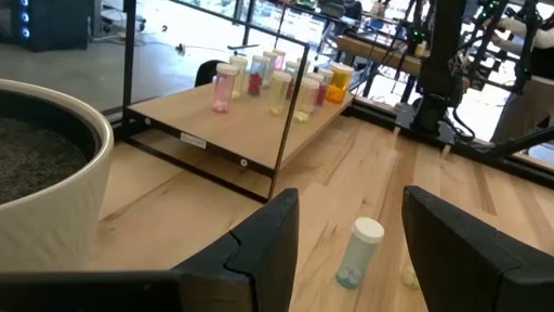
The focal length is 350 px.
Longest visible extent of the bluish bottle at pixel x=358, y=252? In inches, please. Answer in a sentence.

Measured along its longest side, the bluish bottle at pixel x=358, y=252 is about 2.8 inches.

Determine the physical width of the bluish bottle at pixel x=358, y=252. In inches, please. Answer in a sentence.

For the bluish bottle at pixel x=358, y=252, the width is 0.9 inches.

